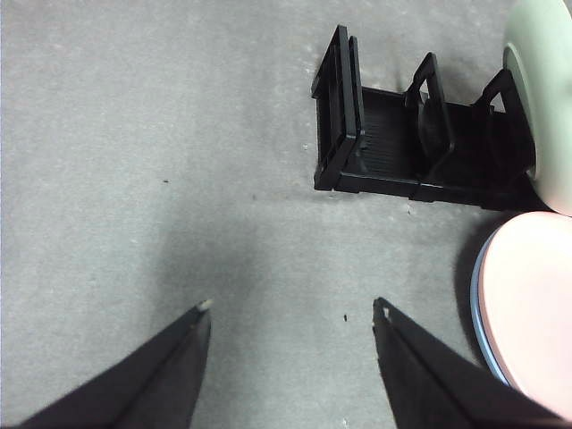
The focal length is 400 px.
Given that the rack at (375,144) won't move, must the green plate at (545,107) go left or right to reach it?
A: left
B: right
A
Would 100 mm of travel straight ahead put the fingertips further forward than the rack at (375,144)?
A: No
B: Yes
A
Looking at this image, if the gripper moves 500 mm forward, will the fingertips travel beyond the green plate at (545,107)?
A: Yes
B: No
A
